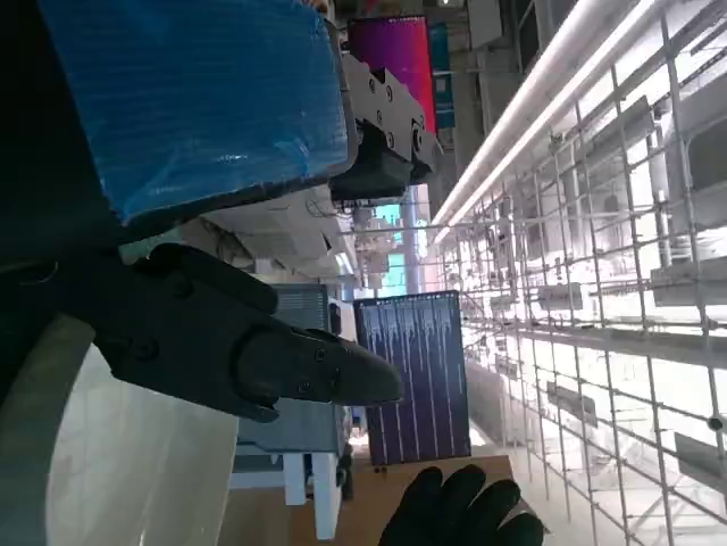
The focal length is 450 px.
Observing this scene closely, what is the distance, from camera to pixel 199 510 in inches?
15.01

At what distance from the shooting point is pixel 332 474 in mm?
1341

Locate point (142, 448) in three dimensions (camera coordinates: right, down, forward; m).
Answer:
(-0.178, 0.140, 0.359)

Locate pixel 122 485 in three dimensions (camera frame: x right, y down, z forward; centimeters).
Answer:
(-17.6, 15.4, 32.4)

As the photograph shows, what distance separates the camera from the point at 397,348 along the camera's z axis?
159.8 centimetres

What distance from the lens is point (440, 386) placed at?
156.3cm

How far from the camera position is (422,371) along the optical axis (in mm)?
1577

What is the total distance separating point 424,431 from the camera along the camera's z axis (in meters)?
1.550

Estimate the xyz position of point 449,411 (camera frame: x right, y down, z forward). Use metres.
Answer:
(0.305, 0.472, 1.552)

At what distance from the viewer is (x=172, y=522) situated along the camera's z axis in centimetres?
37.0

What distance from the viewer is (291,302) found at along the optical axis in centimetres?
122.9

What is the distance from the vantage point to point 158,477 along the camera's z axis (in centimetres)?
38.5
